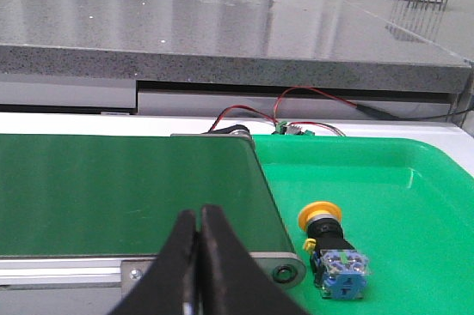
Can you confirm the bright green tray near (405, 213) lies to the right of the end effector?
yes
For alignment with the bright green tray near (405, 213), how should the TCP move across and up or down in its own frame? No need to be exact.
20 cm right, 16 cm down
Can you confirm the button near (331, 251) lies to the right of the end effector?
yes
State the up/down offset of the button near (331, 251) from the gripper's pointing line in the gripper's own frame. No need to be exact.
13 cm down
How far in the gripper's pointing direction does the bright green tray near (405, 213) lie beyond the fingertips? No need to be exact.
roughly 27 cm
